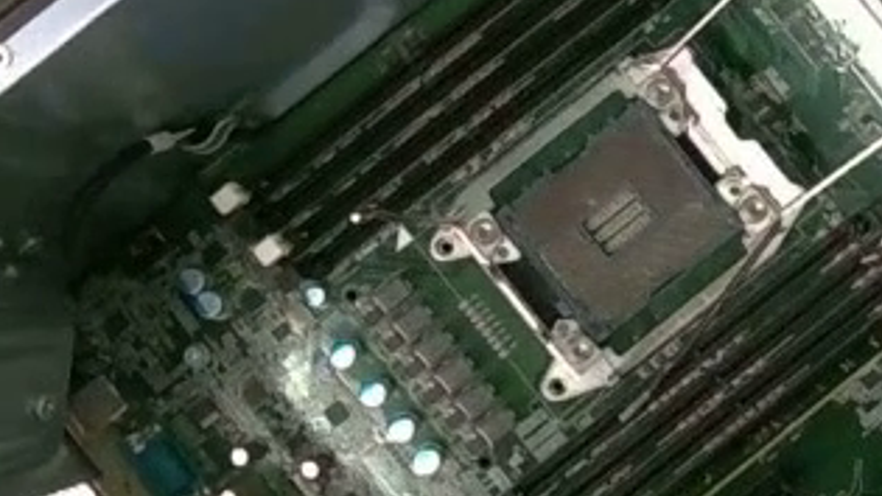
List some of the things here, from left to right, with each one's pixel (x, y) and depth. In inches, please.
1. black cable: [77, 217], 11.5 in
2. metal CPU socket: [620, 222], 13.6 in

